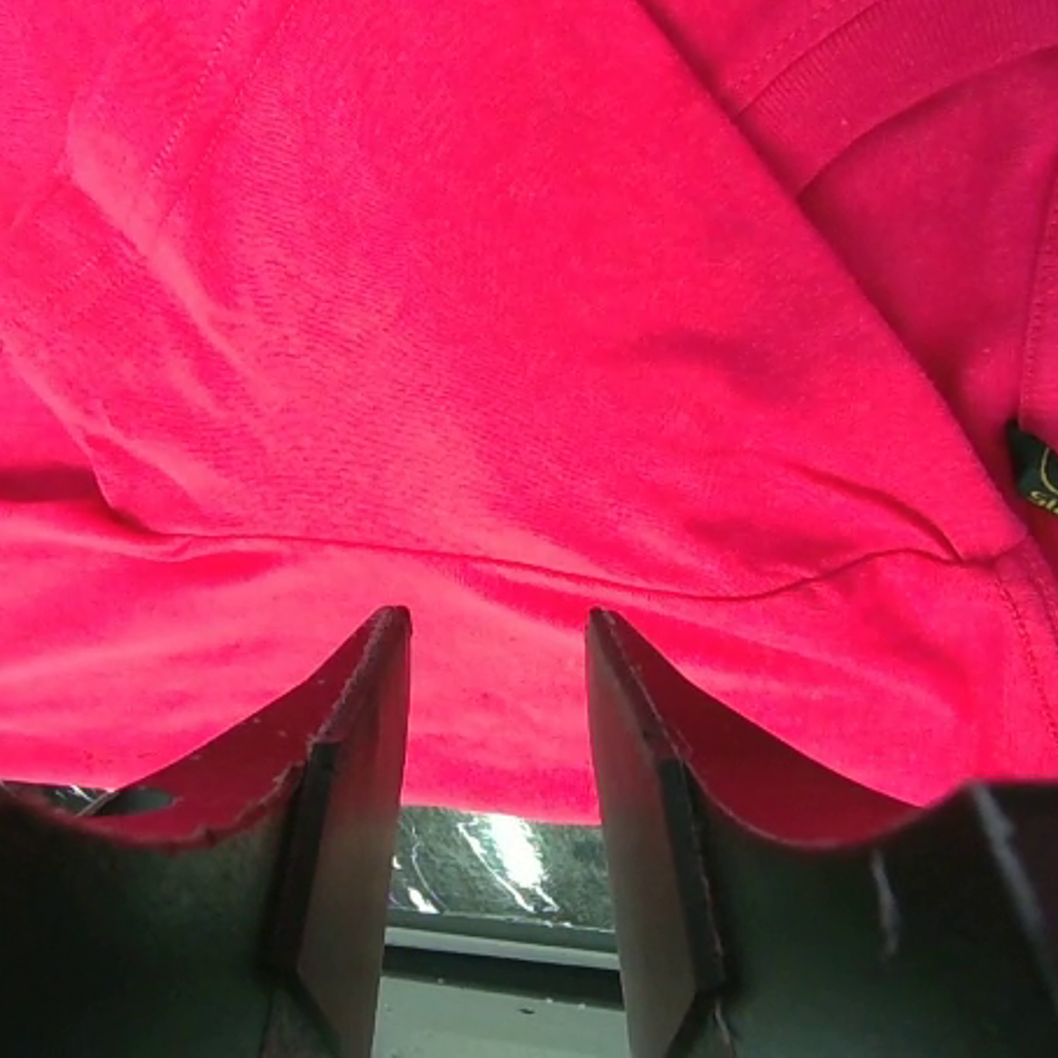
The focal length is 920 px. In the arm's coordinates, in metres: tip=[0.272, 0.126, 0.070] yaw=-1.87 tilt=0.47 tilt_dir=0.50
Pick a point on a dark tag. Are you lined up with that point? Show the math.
Dark tag: pixel (1047, 481)
Going straight down, the gripper lands at: (585, 471)
Offset right in the picture ≈ 0.085 m
Offset up in the picture ≈ 0.014 m
Picture right, in the arm's axes = (cos(yaw), sin(yaw)) = (cos(-1.87), sin(-1.87)) = (-0.295, -0.956)
Picture up, in the arm's axes = (-sin(yaw), cos(yaw)) = (0.956, -0.295)
Move = offset right × picture right + offset up × picture up = 0.085 × (-0.295, -0.956) + 0.014 × (0.956, -0.295) = (-0.012, -0.085) m
Goal = tip + move = (0.272, 0.126) + (-0.012, -0.085) = (0.260, 0.041) m
Length of the move = √((-0.012)² + (-0.085)²) = 0.086 m
Lined up (within 0.02 m)? 0.086 ≥ 0.02, so no
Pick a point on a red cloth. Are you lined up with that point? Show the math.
Red cloth: pixel (229, 299)
Going straight down, the gripper lands at: (585, 471)
Offset right in the picture ≈ -0.084 m
Offset up in the picture ≈ 0.028 m
Picture right, in the arm's axes = (cos(yaw), sin(yaw)) = (cos(-1.87), sin(-1.87)) = (-0.295, -0.956)
Picture up, in the arm's axes = (-sin(yaw), cos(yaw)) = (0.956, -0.295)
Move = offset right × picture right + offset up × picture up = -0.084 × (-0.295, -0.956) + 0.028 × (0.956, -0.295) = (0.052, 0.072) m
Goal = tip + move = (0.272, 0.126) + (0.052, 0.072) = (0.324, 0.198) m
Length of the move = √(0.052² + 0.072²) = 0.089 m
Lined up (within 0.02 m)? 0.089 ≥ 0.02, so no
